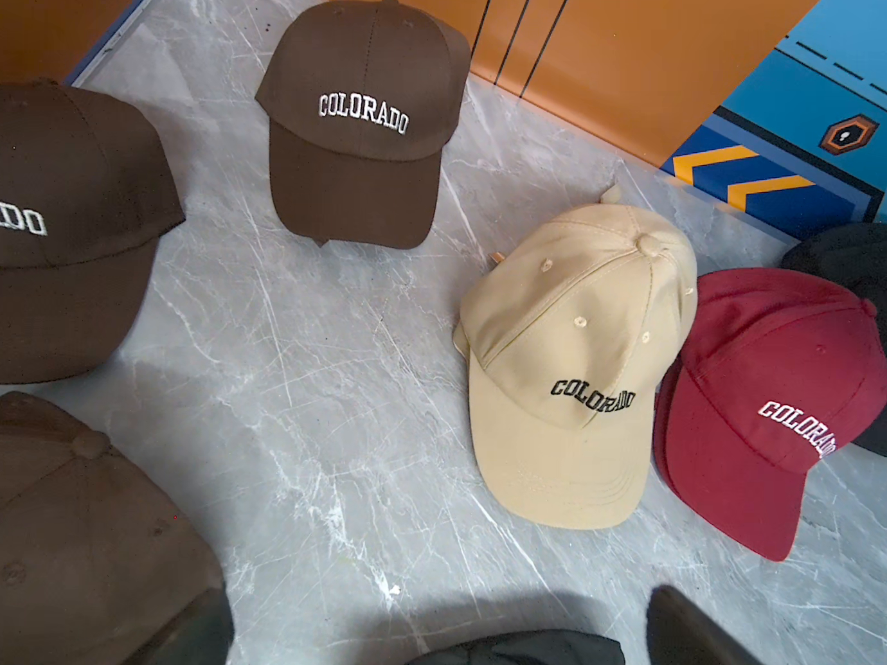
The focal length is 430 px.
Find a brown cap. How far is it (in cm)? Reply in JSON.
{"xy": [359, 96], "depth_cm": 35.9}
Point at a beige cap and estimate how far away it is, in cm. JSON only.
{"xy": [578, 319], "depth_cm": 30.7}
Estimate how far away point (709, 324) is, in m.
0.412
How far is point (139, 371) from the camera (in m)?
0.330
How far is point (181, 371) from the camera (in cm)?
33.7
